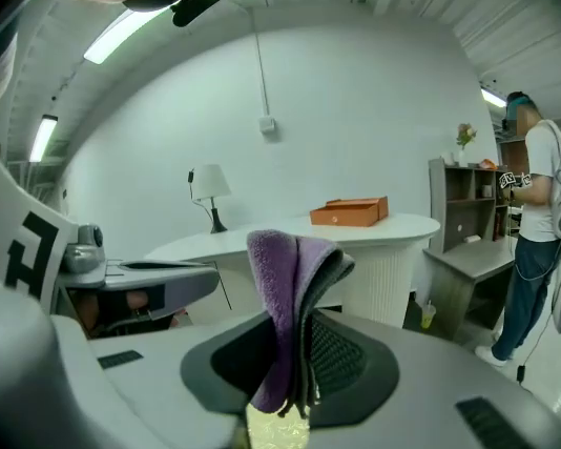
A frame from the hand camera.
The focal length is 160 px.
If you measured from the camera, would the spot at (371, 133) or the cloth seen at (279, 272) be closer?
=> cloth seen at (279, 272)
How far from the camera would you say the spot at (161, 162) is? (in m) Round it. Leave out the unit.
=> 1.03
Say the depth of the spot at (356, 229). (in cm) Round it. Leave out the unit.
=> 46
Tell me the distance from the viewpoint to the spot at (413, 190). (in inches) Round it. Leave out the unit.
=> 32
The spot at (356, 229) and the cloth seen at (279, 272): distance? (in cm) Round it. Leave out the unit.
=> 44
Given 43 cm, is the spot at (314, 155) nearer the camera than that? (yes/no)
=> no
